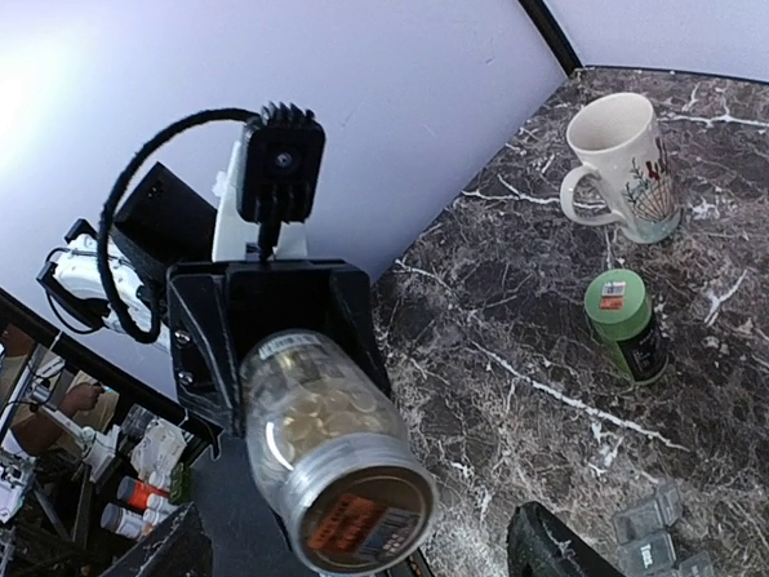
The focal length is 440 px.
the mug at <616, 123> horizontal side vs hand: right
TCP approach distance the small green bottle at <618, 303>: 19.3 cm
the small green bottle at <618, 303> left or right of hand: right
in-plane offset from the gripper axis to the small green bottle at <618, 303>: 18.7 cm to the right, 3.3 cm down
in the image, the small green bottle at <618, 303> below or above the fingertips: above
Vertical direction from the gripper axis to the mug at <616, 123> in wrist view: up
